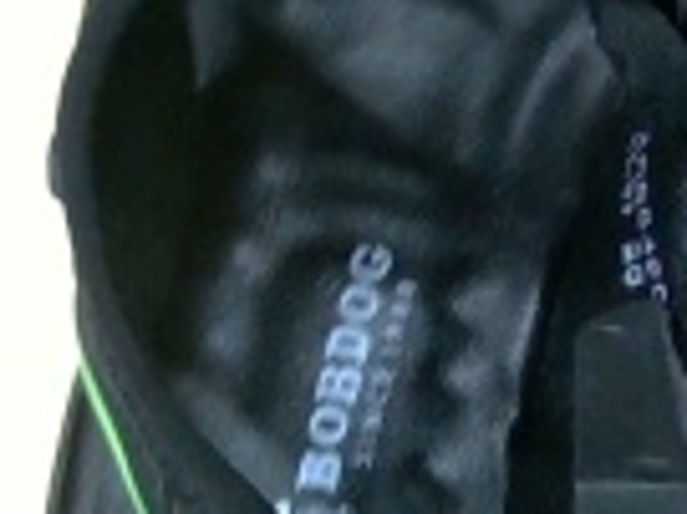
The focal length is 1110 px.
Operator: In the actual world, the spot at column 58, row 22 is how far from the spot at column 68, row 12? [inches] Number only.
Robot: 0.1
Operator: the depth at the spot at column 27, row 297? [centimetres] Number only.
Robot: 19.5
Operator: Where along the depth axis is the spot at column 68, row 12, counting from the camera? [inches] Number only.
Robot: 7.7
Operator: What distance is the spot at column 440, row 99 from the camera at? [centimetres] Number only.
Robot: 14.4
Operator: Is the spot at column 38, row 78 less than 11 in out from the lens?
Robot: yes
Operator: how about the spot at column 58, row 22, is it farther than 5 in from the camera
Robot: yes
